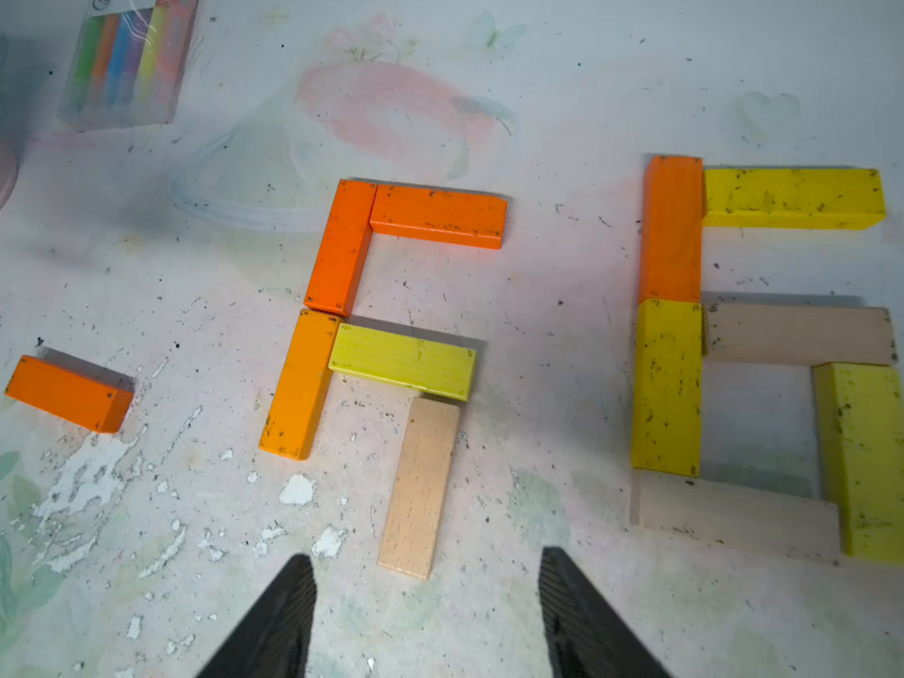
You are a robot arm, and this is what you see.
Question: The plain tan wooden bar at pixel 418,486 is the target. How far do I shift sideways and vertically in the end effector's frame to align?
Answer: Left: 0.1 cm, down: 8.1 cm.

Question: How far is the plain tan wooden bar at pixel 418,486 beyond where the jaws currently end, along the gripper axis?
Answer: Approx. 10.4 cm.

